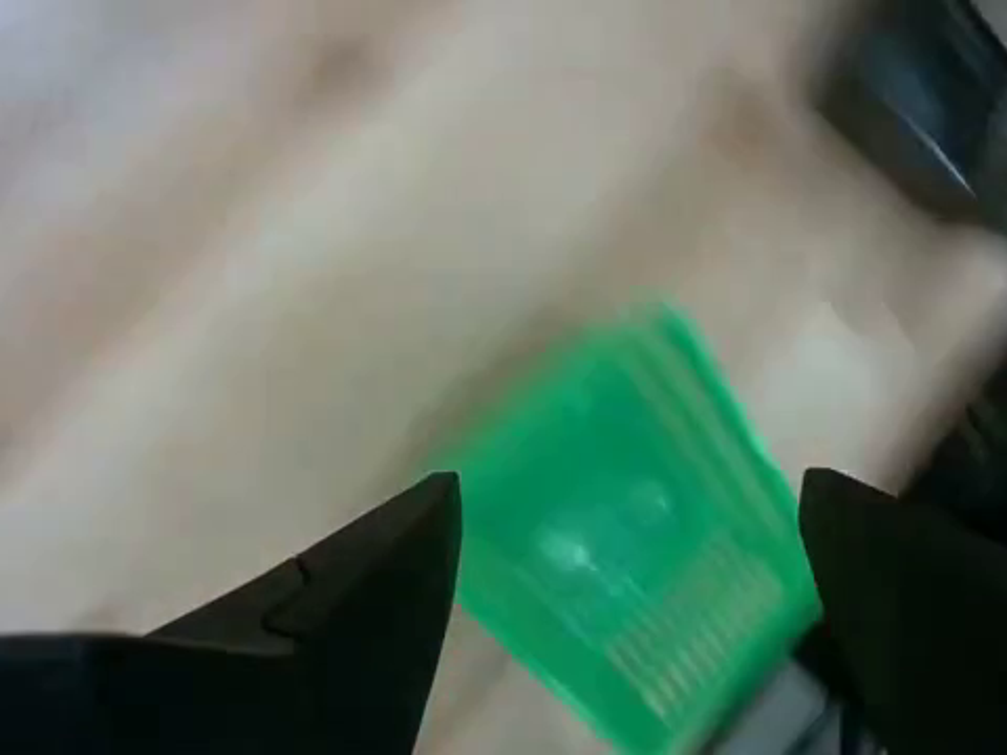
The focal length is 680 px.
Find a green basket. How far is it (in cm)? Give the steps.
Position in the image: (638, 584)
Opposite edges: (514, 654), (749, 429)
Span in the image = sqrt((749 - 514)^2 + (654 - 429)^2) = 325 px
True span ≈ 14.9 cm
Depth = focal length * true span / span in the image = 680 * 14.9 / 325 = 31.2 cm
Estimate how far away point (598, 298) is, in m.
0.273
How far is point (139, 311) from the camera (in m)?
0.203
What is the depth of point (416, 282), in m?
0.239
